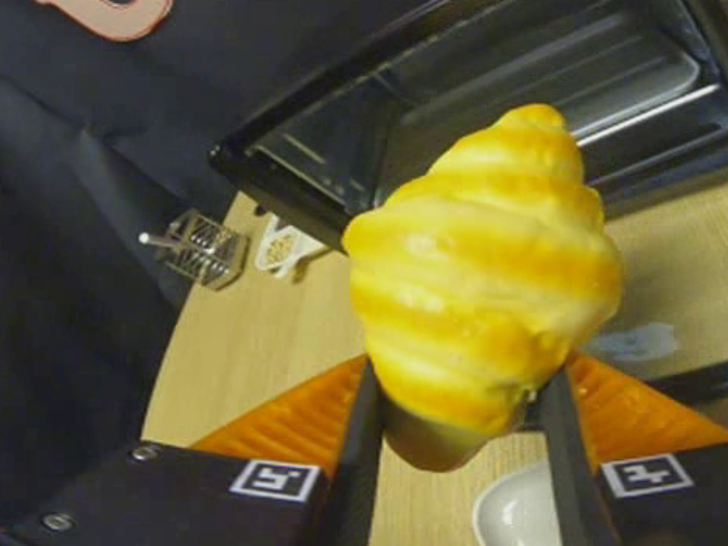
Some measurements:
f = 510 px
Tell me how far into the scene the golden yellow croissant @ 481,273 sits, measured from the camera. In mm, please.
Approximately 118 mm.

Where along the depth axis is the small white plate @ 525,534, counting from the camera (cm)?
Approximately 23.0 cm.

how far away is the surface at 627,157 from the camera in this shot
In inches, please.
Approximately 10.5 in.

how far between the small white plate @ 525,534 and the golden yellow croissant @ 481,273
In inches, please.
Approximately 8.1 in.

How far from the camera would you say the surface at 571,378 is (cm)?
Approximately 11.9 cm.

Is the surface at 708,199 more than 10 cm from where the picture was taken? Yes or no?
Yes.

